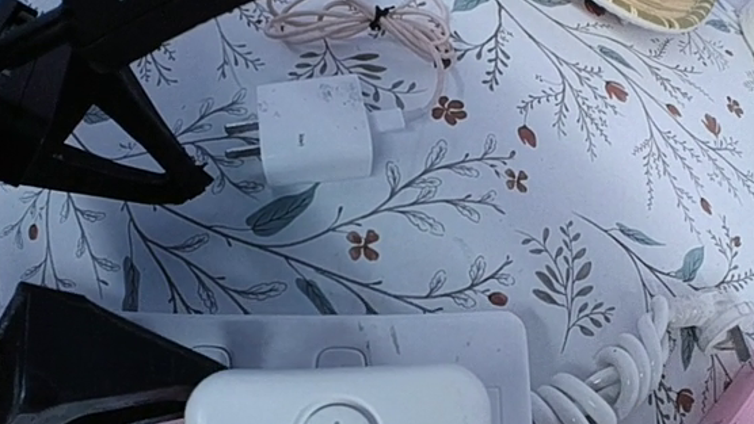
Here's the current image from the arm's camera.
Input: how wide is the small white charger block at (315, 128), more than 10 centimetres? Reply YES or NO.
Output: NO
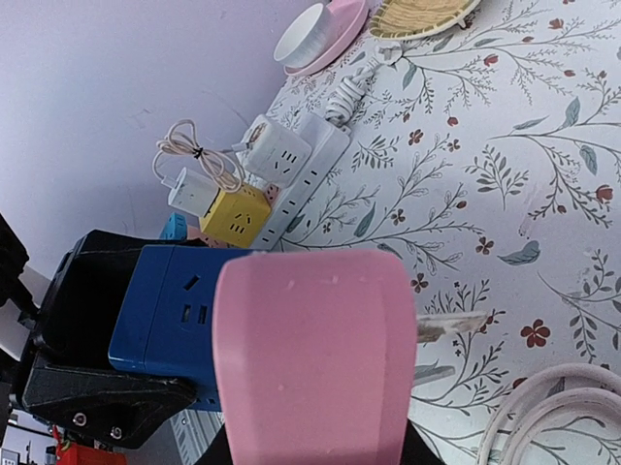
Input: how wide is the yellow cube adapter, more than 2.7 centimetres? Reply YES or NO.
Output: YES
